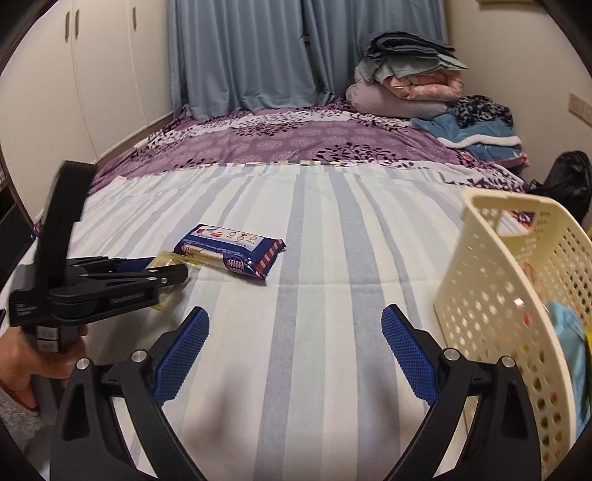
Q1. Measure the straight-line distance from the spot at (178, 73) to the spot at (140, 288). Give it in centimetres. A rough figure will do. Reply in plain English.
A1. They're about 159 cm apart.

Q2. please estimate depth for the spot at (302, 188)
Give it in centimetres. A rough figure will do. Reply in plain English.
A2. It's 37 cm away.

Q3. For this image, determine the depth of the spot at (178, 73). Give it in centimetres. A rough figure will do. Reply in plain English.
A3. Somewhere near 102 cm.

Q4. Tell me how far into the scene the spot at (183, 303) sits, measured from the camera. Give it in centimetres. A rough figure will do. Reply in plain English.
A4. Around 20 cm.

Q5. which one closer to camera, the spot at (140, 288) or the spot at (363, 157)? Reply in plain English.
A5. The spot at (140, 288), it seems.

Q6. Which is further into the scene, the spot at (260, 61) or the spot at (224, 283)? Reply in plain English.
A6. The more distant is the spot at (260, 61).

